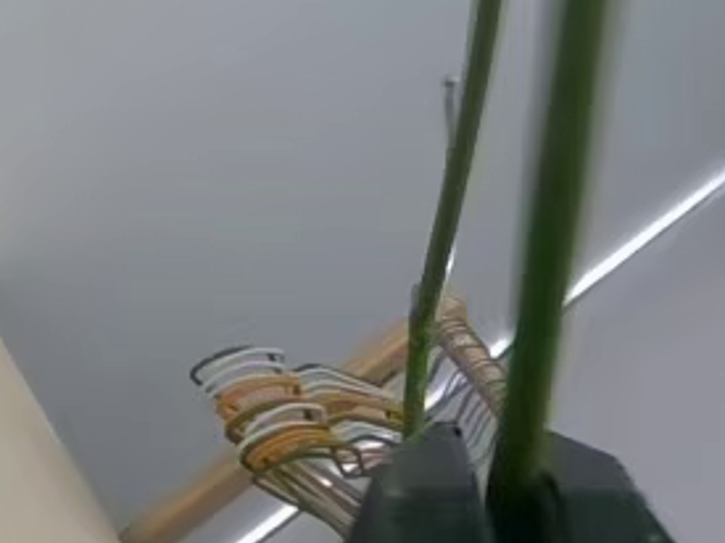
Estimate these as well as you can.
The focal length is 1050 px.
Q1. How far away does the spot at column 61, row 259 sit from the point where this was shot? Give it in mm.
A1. around 901 mm

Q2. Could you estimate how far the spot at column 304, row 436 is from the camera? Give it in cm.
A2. around 71.1 cm

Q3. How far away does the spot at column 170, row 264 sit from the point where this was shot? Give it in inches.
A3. around 39.1 in

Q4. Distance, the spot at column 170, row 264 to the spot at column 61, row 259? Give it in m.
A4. around 0.120 m

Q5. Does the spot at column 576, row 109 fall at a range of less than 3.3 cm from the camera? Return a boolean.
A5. false

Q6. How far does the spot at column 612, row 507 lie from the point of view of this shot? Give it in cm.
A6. around 7.7 cm

